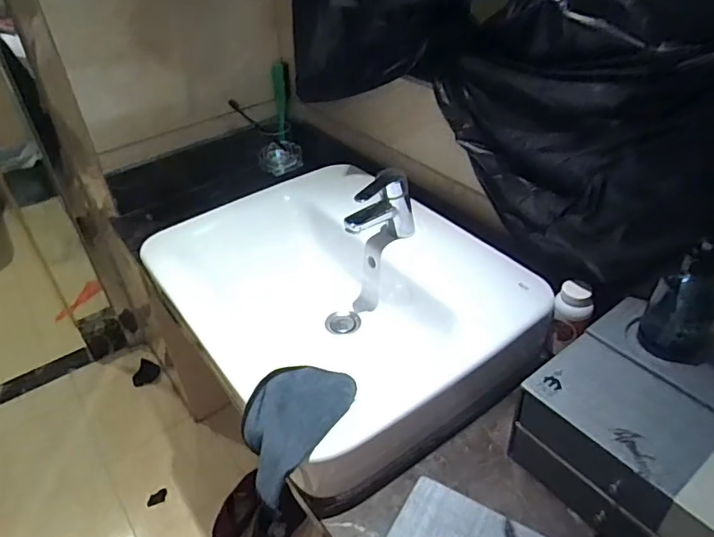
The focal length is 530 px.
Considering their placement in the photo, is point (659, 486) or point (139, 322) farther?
point (139, 322)

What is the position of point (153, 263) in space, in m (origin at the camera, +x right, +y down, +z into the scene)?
(-0.345, -0.009, 0.902)

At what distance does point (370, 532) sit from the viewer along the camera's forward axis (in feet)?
1.974

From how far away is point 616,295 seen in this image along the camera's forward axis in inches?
27.12

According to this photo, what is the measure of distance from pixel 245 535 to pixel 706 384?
1110mm

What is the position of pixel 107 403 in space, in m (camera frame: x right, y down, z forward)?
(-0.793, 0.430, 1.693)

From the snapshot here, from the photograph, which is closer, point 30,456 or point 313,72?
point 313,72

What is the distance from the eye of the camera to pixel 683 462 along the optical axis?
50.2 cm

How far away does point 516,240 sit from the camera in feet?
2.632

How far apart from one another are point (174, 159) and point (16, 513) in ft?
3.464

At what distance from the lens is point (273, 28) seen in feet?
3.841

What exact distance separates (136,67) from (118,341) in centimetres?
109.0

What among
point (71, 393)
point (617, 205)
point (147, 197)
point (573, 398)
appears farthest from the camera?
point (71, 393)

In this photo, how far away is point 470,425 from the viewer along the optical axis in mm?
704

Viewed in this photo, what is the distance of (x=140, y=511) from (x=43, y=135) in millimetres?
1118

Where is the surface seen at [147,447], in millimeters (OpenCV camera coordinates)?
(-621, 529, 1575)

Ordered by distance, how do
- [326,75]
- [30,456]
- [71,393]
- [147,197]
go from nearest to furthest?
1. [326,75]
2. [147,197]
3. [30,456]
4. [71,393]

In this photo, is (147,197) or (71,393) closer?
(147,197)

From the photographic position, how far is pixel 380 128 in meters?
1.047

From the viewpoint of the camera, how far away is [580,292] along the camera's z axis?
717 mm

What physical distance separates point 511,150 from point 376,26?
29.4 cm

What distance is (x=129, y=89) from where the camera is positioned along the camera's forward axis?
3.521 feet

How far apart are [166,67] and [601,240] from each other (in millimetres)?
898
